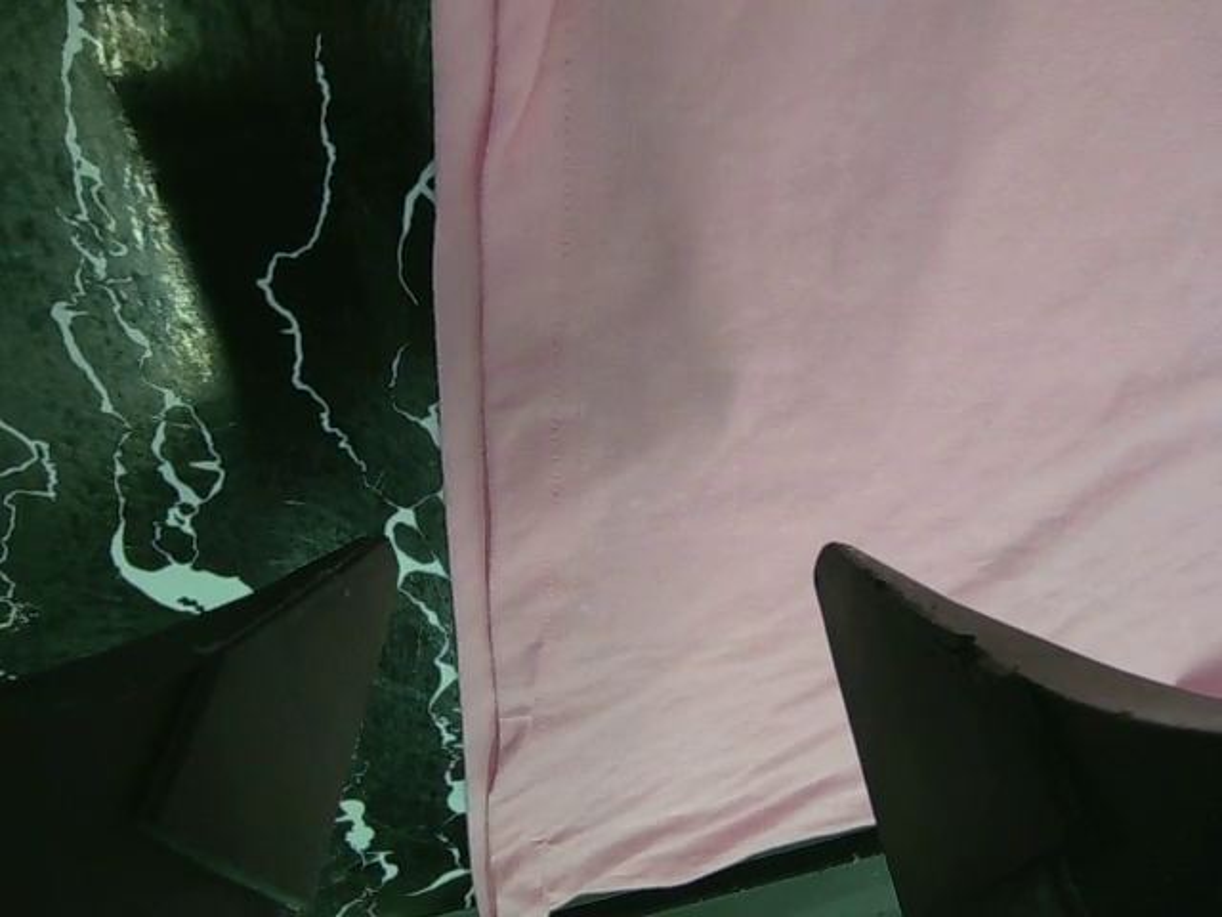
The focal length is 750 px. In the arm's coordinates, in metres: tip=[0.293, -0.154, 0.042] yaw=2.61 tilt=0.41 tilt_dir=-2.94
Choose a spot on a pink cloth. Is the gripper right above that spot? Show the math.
Pink cloth: at (804, 276)
Going straight down, the gripper lands at: (562, 471)
Offset right in the image ≈ 0.056 m
Offset up in the image ≈ 0.043 m
Image right, in the arm's axes = (cos(yaw), sin(yaw)) = (cos(2.61), sin(2.61)) = (-0.862, 0.507)
Image up, in the arm's axes = (-sin(yaw), cos(yaw)) = (-0.507, -0.862)
Move = offset right × image right + offset up × image up = 0.056 × (-0.862, 0.507) + 0.043 × (-0.507, -0.862) = (-0.070, -0.009) m
Goal = tip + move = (0.293, -0.154) + (-0.070, -0.009) = (0.223, -0.163) m
Length of the move = √((-0.070)² + (-0.009)²) = 0.071 m
Lined up (within 0.02 m)? 0.071 ≥ 0.02, so no
